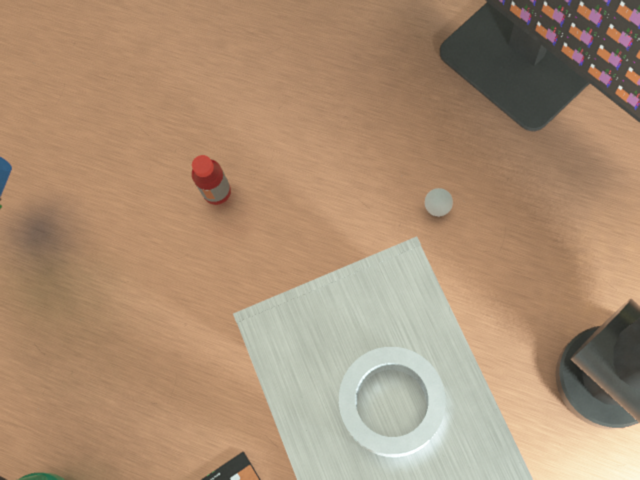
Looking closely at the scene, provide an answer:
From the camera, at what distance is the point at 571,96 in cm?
125.7

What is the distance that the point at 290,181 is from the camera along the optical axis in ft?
4.139

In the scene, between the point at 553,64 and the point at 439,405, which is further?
the point at 553,64

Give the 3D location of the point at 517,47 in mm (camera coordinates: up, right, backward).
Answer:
(311, 319, -1275)

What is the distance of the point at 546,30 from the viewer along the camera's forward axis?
116.0cm

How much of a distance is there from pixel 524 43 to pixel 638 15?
10.96 inches

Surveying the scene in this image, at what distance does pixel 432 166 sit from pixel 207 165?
0.354 metres

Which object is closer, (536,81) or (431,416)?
(431,416)

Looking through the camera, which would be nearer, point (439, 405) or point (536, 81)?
point (439, 405)

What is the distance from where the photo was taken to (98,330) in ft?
3.975

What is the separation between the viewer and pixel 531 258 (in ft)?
3.909

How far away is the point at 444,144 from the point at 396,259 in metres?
0.400

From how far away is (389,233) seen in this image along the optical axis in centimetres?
122.2

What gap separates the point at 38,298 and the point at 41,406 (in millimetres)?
168

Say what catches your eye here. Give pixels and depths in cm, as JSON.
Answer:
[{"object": "ball", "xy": [438, 202], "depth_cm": 118.7}]

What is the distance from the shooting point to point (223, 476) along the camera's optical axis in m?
1.120

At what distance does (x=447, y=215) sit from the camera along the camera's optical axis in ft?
4.012

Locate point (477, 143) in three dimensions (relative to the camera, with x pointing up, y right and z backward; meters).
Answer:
(0.153, 0.250, -1.256)
